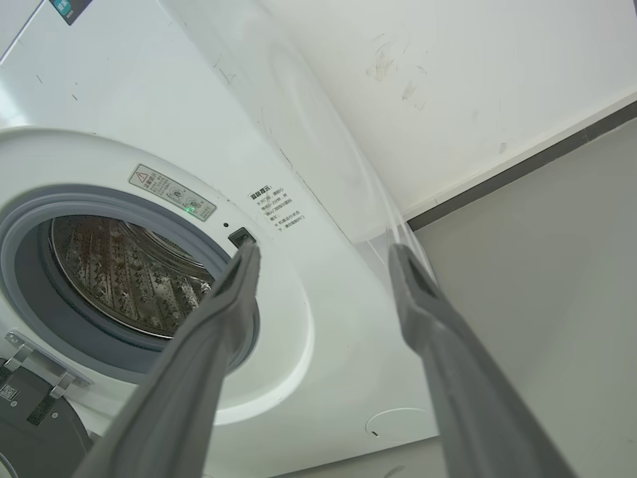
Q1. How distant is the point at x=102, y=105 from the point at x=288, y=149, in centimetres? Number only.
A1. 15.3

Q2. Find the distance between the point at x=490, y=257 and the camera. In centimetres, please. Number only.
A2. 75.4

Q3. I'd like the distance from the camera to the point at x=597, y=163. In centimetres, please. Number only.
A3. 75.4

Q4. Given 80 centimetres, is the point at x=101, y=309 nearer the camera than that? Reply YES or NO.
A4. YES.

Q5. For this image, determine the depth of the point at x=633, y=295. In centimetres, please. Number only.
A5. 51.9

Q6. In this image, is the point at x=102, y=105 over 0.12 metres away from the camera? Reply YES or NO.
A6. YES.

